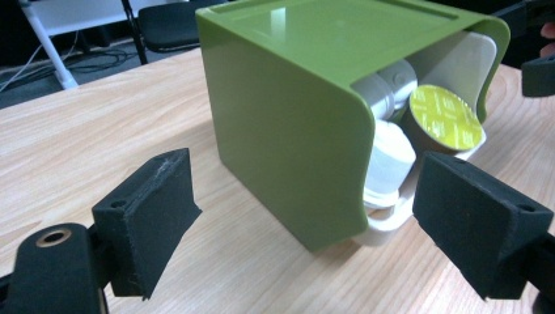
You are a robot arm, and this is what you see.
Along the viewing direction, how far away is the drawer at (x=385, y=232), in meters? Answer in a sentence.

That's 0.143 m.

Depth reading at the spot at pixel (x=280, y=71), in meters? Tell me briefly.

Roughly 0.142 m.

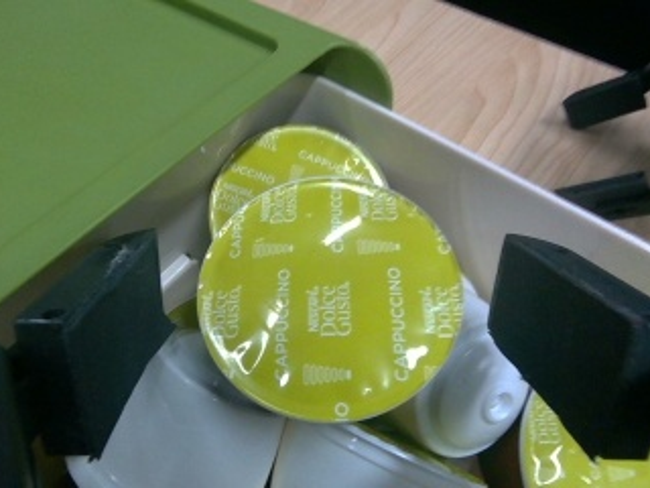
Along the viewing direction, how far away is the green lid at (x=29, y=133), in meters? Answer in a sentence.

That's 0.099 m.

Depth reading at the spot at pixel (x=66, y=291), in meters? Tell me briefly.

Roughly 0.062 m.

